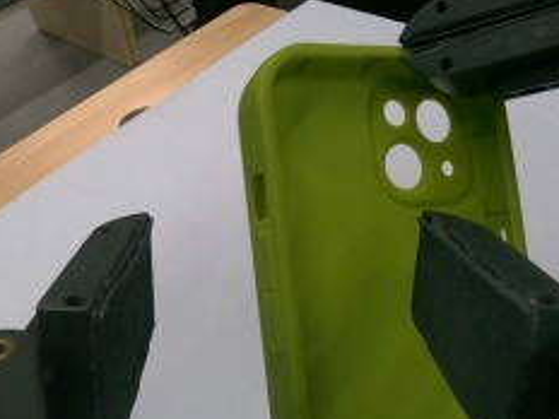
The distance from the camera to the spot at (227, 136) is 44.4 cm.
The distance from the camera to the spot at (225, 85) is 49.6 cm.
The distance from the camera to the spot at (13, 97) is 168.1 cm.
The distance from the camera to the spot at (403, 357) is 13.5 cm.
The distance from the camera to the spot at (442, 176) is 14.9 cm.
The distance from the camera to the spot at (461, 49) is 12.8 cm.
